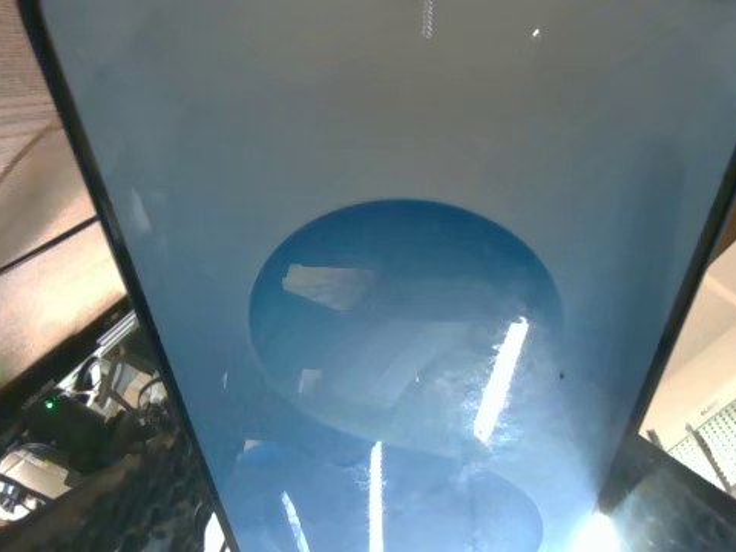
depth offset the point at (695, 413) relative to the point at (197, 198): 1970 mm.
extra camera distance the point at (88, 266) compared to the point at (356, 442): 434 mm.
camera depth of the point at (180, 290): 80 mm.
